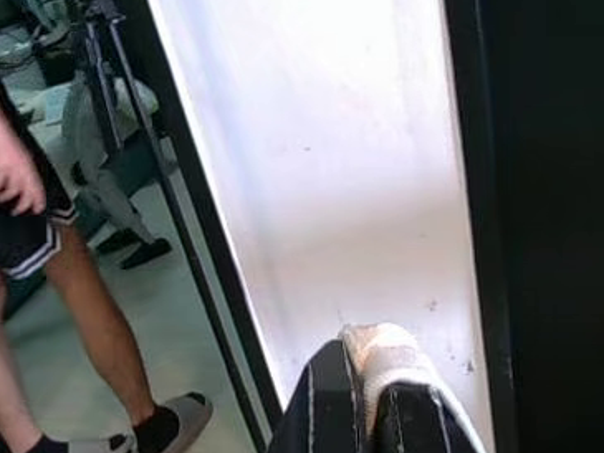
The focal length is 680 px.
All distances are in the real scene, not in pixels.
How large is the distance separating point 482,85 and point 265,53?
256mm

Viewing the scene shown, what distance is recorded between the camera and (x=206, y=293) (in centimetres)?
87.6

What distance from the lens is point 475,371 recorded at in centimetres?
94.2

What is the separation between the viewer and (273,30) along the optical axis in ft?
2.630

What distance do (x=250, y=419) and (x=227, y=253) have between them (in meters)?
0.240

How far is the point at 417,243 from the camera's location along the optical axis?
0.879 m

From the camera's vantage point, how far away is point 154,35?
0.836m

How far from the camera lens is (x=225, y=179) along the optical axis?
0.905 metres

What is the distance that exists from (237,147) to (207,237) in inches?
5.56

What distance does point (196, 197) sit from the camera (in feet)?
3.026

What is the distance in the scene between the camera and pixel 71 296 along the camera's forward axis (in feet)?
4.260

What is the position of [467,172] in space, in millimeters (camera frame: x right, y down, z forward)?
(199, -65, 818)

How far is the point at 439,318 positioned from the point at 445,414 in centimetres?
86.4

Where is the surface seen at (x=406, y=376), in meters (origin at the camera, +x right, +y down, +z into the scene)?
(0.014, 0.020, 0.088)

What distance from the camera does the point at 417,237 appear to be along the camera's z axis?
0.874 metres

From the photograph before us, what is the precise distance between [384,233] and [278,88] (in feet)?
0.754

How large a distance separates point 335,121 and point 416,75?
0.113m

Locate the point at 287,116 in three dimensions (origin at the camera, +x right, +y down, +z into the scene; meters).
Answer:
(-0.019, -0.136, 0.846)
